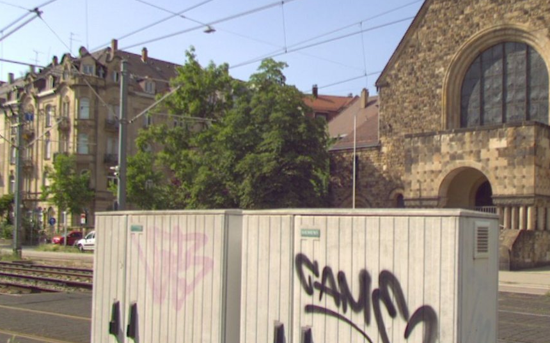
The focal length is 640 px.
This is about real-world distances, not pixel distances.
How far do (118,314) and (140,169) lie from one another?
31.6 m

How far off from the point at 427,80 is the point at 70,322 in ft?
106

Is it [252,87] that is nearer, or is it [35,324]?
[35,324]

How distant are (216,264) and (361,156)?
38.9 metres

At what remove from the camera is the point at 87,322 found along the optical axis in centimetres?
961

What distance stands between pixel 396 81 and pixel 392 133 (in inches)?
124

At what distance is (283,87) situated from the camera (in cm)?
4255

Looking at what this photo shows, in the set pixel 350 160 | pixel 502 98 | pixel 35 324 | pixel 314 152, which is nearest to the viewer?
pixel 35 324

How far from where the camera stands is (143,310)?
427 inches

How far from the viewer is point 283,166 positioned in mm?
38892

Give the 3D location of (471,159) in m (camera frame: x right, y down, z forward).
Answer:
(9.93, -0.60, 31.88)

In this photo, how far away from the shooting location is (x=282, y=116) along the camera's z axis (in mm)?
39196

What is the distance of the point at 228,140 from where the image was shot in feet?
132

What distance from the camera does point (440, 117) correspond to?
3748 centimetres

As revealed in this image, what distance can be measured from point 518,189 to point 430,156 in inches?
204

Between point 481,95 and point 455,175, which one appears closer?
point 455,175

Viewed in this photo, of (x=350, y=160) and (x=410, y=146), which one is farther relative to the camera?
(x=350, y=160)

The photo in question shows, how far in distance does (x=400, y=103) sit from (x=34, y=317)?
3234cm

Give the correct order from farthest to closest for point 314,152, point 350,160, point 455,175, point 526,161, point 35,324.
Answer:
point 350,160, point 314,152, point 455,175, point 526,161, point 35,324

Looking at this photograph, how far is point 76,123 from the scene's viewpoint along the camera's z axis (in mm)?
67200

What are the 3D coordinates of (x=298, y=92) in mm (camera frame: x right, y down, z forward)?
(1499, -4670, 39548)

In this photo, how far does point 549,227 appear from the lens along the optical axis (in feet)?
102

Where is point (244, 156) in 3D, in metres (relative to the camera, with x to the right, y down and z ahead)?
(-1.85, -0.89, 40.20)
